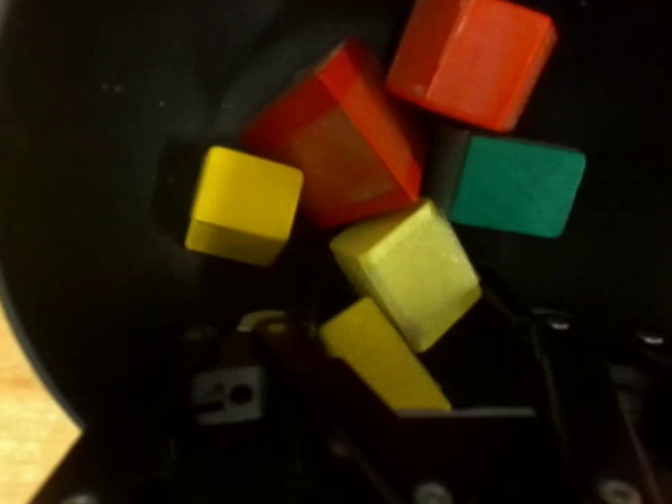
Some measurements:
Question: How far away from the viewer does the long red block at (332, 130) sit? No need to be exact. Tell me briefly.
Answer: I'd estimate 12 centimeters.

Question: What is the real-world size of the teal cube at (519, 176) at its longest? No need to be exact. Tell me briefly.
Answer: I'd put the teal cube at (519, 176) at 3 centimeters.

Question: Say how far the long red block at (332, 130) is from the teal cube at (519, 176). No need to be exact. Tell me briefly.
Answer: approx 4 centimeters

Question: will need to grip the teal cube at (519, 176), how wide is it
No need to be exact. Tell me briefly.
Answer: Best guess: 2 centimeters.

Question: Does a 1 centimeter opening suffice to grasp the yellow block at (248, 186) across its width?
Answer: no

